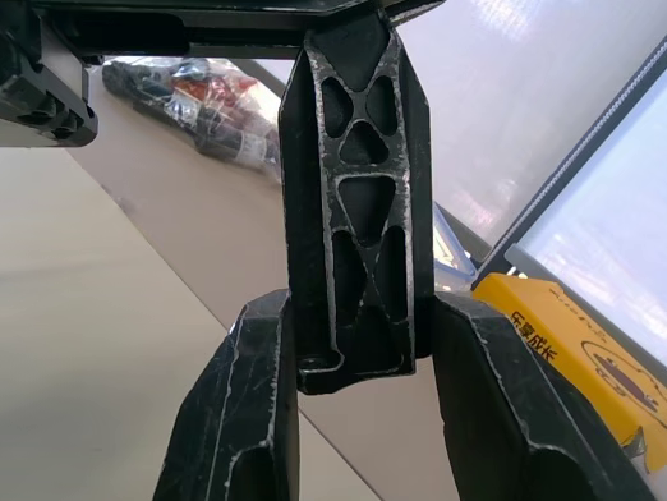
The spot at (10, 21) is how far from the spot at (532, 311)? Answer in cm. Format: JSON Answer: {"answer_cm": 48.7}
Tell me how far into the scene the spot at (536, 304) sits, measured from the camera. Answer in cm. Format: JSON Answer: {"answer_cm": 50.8}
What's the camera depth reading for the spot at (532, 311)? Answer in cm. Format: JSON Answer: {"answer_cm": 48.7}
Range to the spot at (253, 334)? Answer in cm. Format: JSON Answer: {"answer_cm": 7.6}
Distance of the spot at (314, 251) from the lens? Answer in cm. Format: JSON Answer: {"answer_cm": 9.3}
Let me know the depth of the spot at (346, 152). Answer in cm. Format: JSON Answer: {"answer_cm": 9.2}
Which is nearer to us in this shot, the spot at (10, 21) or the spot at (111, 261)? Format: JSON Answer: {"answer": "spot at (10, 21)"}
